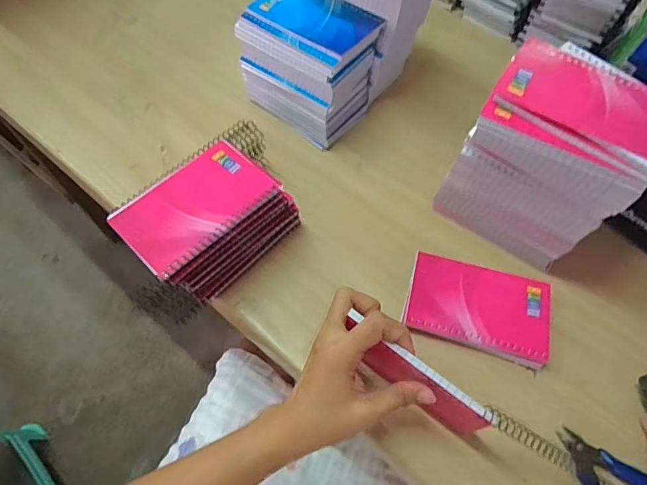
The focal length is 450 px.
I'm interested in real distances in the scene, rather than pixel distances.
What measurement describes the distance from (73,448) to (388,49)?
134.3 cm

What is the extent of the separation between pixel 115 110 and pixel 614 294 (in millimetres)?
622

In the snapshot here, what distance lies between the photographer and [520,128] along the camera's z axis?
369 millimetres

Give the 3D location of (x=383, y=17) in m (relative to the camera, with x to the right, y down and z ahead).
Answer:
(0.065, -0.244, 0.497)

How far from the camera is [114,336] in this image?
1.40 meters

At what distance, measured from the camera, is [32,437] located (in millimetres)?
1145

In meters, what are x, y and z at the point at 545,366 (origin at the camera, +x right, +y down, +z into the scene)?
(0.206, 0.115, 0.431)

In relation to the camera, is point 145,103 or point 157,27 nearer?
point 145,103

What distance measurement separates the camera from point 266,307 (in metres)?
0.45

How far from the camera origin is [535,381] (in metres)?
0.43

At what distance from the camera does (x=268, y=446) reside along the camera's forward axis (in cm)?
34.7

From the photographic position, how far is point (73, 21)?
693 mm

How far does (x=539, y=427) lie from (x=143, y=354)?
3.968 ft

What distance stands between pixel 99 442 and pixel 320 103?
4.033 feet

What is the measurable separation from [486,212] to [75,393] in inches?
52.65

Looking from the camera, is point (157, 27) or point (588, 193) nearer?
point (588, 193)

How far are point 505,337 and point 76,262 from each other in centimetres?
153.5

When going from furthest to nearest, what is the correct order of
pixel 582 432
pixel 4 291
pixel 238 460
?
1. pixel 4 291
2. pixel 582 432
3. pixel 238 460

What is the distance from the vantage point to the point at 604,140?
0.35m

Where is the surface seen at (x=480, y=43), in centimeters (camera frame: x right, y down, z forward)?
(22.1, -28.0, 65.0)

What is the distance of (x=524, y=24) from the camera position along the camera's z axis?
0.64 meters

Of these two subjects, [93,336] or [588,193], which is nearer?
[588,193]

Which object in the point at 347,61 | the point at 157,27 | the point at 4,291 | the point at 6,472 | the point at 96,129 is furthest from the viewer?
the point at 4,291
